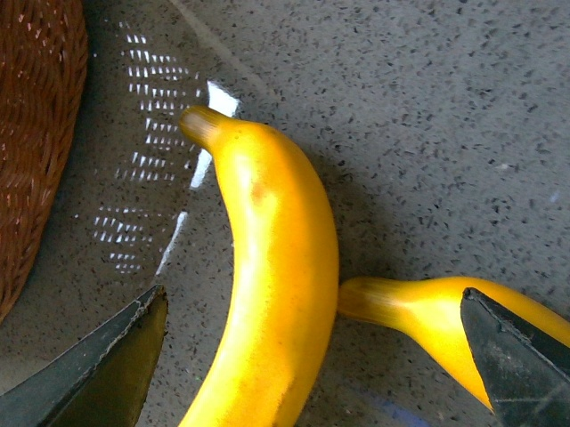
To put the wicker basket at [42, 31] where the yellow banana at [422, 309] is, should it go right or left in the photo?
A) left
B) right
B)
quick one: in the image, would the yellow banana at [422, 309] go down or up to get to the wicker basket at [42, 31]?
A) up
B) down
A)
